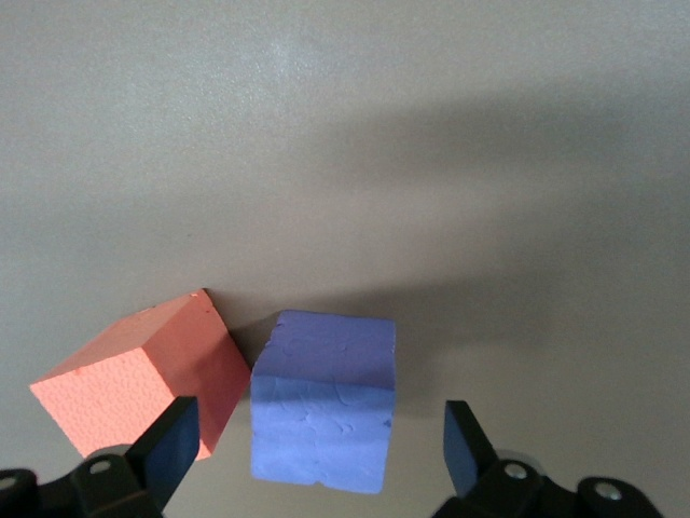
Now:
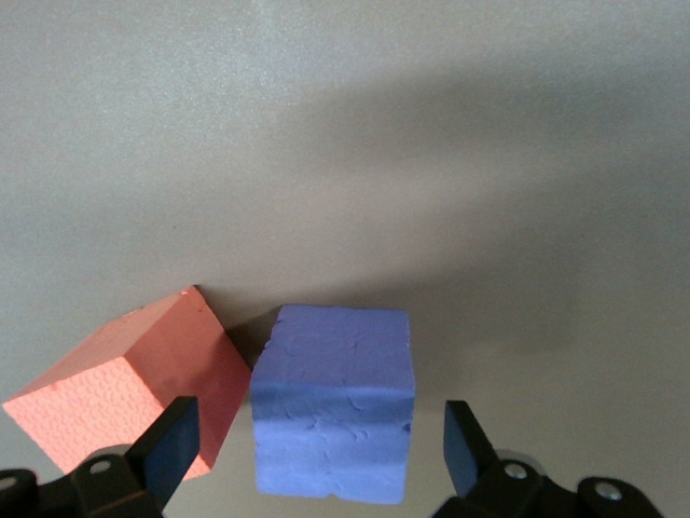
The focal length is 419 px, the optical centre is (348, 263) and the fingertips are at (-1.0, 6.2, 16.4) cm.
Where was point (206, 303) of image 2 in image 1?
[213, 305]
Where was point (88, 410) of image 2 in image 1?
[106, 394]
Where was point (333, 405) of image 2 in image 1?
[323, 400]
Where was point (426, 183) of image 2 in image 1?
[416, 207]
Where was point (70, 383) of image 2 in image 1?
[92, 369]
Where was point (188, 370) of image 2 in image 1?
[196, 364]
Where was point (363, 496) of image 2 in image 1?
[347, 485]
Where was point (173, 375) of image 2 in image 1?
[183, 367]
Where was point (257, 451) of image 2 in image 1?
[253, 439]
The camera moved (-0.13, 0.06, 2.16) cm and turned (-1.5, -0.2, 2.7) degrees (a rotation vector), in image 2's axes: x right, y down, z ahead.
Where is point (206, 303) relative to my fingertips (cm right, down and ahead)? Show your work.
Same point in image 1: (213, 305)
Lens distortion: small
With the camera's turn undone = (213, 305) rotated by (1.5, 0.2, -2.7) degrees = (217, 300)
Disparity in x = 217 - 206 = 11 px
Pixels from centre = 217 - 348 = -131 px
Depth = (focal length · move right - pixels from centre · move ahead) / disparity = (419 · (-0.13) - (-131) · 2.16) / 11 = (-54.47 - (-282.96)) / 11 = 228.49 / 11 = 20.8 cm
Right of the camera = (x - centre x) · depth / focal length = (206 - 348) · 20.8 / 419 = -7.0 cm
Down from the camera = (y - centre y) · depth / focal length = (303 - 263) · 20.8 / 419 = 2.0 cm
Offset = (right, down, depth) - fingertips = (-7.0, 2.0, 20.8) - (-1.0, 6.2, 16.4) = (-6.0, -4.2, 4.4) cm
Would the fingertips close on that exact spot? no
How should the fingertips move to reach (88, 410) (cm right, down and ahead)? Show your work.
Same point in image 1: (106, 394)
Lens distortion: small
With the camera's turn undone = (106, 394) rotated by (1.5, 0.2, -2.7) degrees = (116, 393)
Disparity in x = 116 - 88 = 28 px
Pixels from centre = 116 - 348 = -232 px
Depth = (focal length · move right - pixels from centre · move ahead) / disparity = (419 · (-0.13) - (-232) · 2.16) / 28 = (-54.47 - (-501.12)) / 28 = 446.65 / 28 = 16.0 cm
Right of the camera = (x - centre x) · depth / focal length = (88 - 348) · 16.0 / 419 = -9.9 cm
Down from the camera = (y - centre y) · depth / focal length = (410 - 263) · 16.0 / 419 = 5.6 cm
Offset = (right, down, depth) - fingertips = (-9.9, 5.6, 16.0) - (-1.0, 6.2, 16.4) = (-8.9, -0.6, -0.4) cm
Would the fingertips close on that exact spot? no
